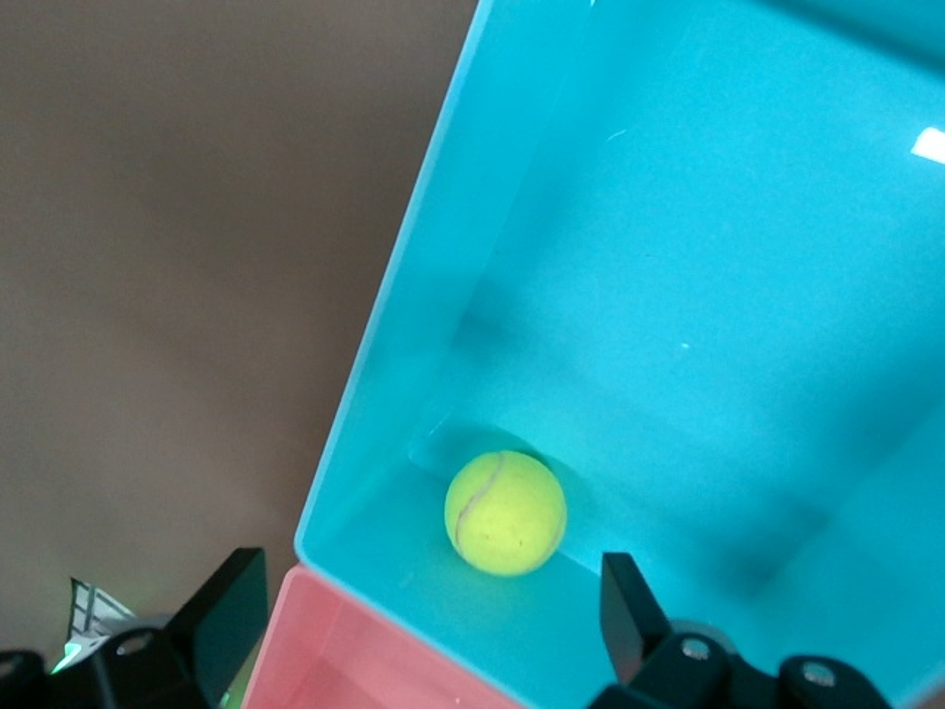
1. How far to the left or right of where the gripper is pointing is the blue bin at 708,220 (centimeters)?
11.3 centimeters right.
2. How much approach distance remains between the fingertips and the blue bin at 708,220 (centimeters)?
Around 9.7 centimeters.
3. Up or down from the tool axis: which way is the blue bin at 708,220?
Up.
